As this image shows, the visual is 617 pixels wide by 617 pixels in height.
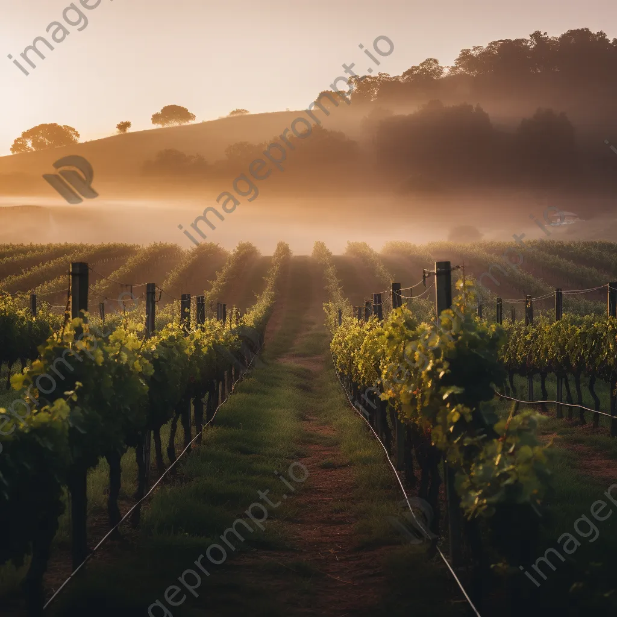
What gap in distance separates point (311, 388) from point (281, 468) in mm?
11131

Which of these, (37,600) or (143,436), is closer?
(37,600)

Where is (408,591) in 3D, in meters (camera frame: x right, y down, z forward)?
(0.94, 2.65, 6.15)

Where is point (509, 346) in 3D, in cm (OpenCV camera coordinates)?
(626, 117, 2047)

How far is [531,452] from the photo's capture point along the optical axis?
462 centimetres

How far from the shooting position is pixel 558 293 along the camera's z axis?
19.8m

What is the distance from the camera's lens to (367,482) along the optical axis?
32.6ft

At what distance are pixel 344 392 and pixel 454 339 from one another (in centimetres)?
1373

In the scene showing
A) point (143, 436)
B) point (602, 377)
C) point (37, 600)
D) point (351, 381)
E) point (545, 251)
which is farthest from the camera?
point (545, 251)

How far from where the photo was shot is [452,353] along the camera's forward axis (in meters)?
6.54

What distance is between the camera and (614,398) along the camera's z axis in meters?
14.8

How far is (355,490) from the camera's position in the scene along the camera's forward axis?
32.2ft

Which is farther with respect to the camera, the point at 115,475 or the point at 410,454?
the point at 410,454

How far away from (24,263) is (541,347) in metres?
53.2

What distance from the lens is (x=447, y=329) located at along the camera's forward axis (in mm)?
6961

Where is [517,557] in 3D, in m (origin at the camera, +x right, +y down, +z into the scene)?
(1.55, 1.85, 4.88)

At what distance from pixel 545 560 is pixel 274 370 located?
19.2 m

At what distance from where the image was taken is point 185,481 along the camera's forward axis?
10.2 m

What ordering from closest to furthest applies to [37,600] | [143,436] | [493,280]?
[37,600], [143,436], [493,280]

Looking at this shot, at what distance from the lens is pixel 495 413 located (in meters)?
5.93

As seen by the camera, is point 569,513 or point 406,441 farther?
point 406,441

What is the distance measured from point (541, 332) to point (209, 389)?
9916mm

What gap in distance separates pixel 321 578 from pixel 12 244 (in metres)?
72.2
